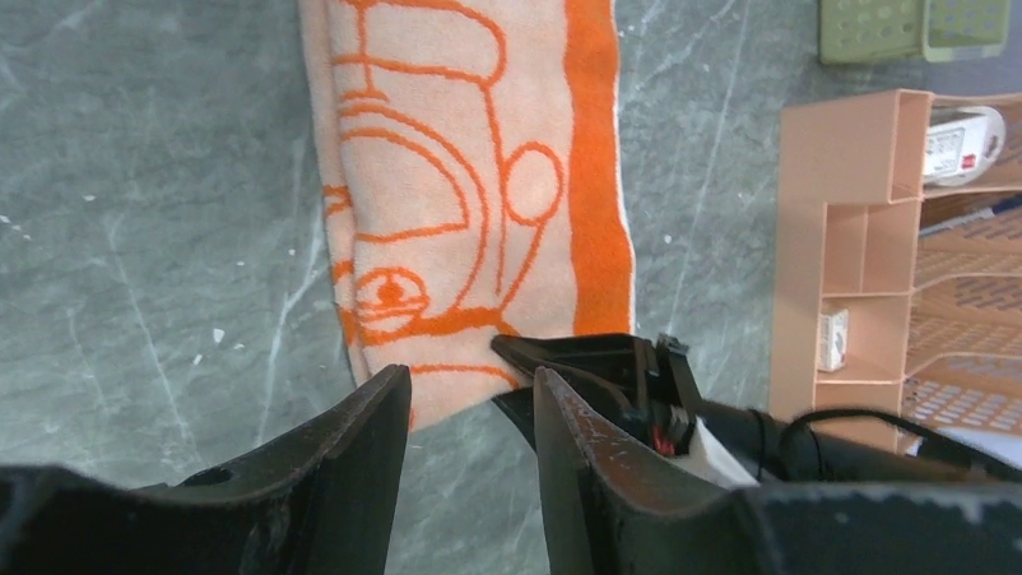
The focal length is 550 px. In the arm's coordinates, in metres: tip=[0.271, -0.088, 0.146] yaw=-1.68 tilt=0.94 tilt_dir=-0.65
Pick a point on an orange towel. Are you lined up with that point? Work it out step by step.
Orange towel: at (465, 86)
Spot straight below the gripper: (312, 314)
Gap right in the image ≈ 0.070 m
Gap up in the image ≈ 0.111 m
Image right, in the arm's axes = (cos(yaw), sin(yaw)) = (cos(-1.68), sin(-1.68)) = (-0.109, -0.994)
Image up, in the arm's axes = (-sin(yaw), cos(yaw)) = (0.994, -0.109)
Move = gap right × image right + gap up × image up = 0.070 × (-0.109, -0.994) + 0.111 × (0.994, -0.109) = (0.103, -0.082) m
Goal = tip + move = (0.271, -0.088) + (0.103, -0.082) = (0.374, -0.170) m
Distance to move = √(0.103² + (-0.082)²) = 0.132 m
Lined up (within 0.02 m)? 0.132 ≥ 0.02, so no
